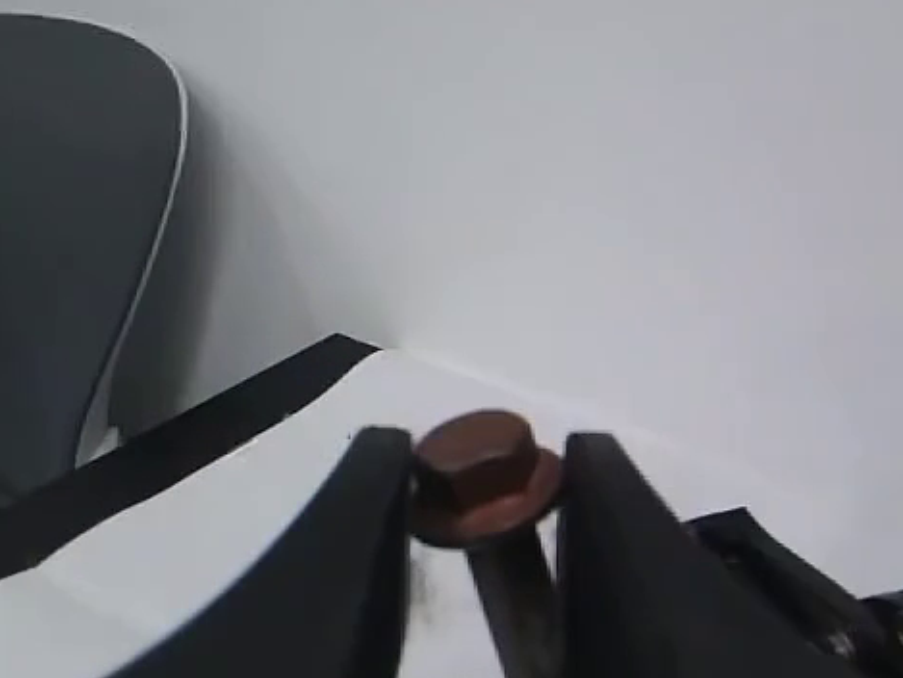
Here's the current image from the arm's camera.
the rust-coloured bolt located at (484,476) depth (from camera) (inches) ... 4
